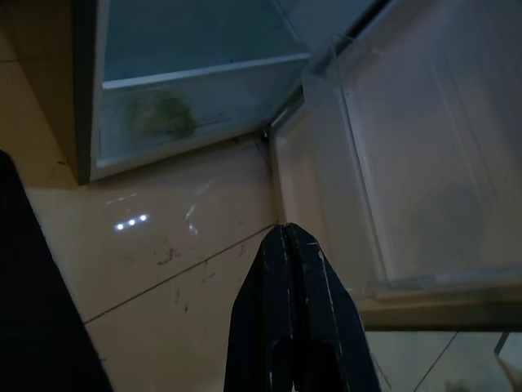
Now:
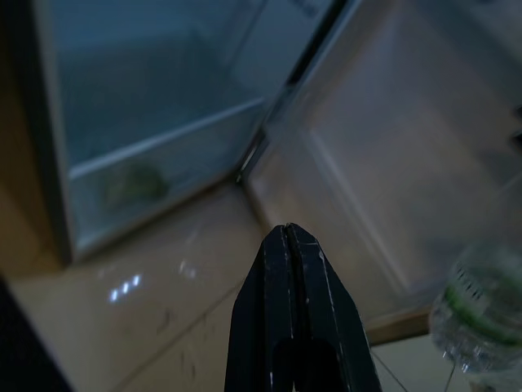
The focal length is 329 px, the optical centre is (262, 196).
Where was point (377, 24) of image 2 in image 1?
out of view
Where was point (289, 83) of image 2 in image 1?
[342, 42]
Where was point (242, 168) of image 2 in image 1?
[272, 125]
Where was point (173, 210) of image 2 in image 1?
[194, 153]
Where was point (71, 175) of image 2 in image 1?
[105, 86]
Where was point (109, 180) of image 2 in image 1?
[140, 104]
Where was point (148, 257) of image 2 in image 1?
[161, 194]
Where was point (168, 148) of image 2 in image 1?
[204, 84]
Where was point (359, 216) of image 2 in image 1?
[382, 193]
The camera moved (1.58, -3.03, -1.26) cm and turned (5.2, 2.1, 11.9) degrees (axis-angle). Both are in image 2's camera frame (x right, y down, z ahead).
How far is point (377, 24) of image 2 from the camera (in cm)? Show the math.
In image 1: out of view, so can't triangulate
Depth by eye ≈ 50.9 cm
